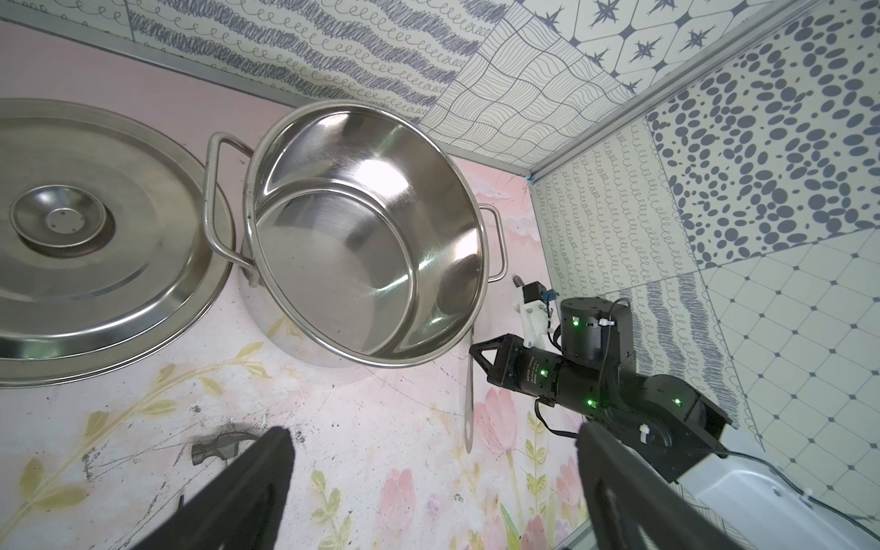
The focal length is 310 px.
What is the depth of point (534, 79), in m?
0.553
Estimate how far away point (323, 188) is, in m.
0.452
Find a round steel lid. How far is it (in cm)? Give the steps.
Pixel: (111, 273)
Opposite edges: (114, 114), (114, 368)
Size in the image = 368 − 114 = 254 px
Actual size ≈ 26.0 cm
Distance = focal length × actual size / size in the image = 310 × 26.0 / 254 = 31.7 cm
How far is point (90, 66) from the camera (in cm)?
34.5
